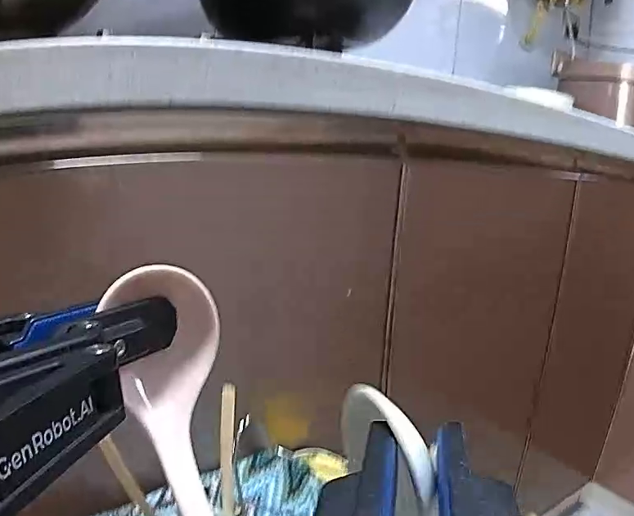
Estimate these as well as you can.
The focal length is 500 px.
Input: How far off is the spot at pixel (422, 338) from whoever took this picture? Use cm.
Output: 51.6
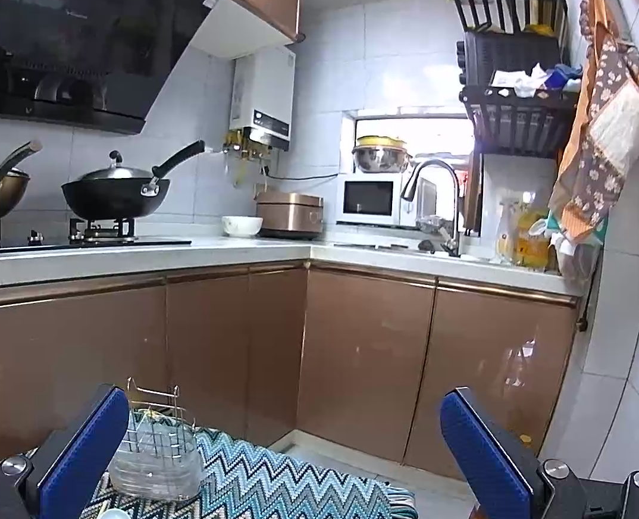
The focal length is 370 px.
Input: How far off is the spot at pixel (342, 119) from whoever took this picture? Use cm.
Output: 181.9
